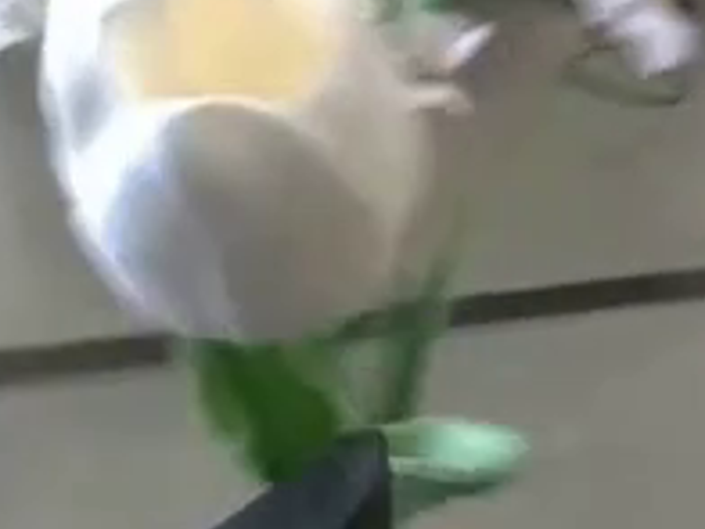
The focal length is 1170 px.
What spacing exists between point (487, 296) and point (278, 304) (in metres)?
1.751

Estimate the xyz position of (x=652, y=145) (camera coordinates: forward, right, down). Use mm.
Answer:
(2206, 583, -229)

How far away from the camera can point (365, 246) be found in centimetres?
11.4

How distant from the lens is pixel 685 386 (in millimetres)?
1689

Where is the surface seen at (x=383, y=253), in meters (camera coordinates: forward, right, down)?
(0.117, 0.003, -0.001)

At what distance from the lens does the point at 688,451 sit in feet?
5.221

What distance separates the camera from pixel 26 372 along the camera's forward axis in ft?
5.569

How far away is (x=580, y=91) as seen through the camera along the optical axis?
2358 mm

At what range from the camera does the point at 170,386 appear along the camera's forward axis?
66.01 inches

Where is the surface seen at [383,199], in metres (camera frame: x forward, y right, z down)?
(0.114, 0.003, -0.006)

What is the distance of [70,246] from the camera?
1.926 meters

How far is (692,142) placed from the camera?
222.2 centimetres

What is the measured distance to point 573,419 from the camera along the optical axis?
1.642 meters
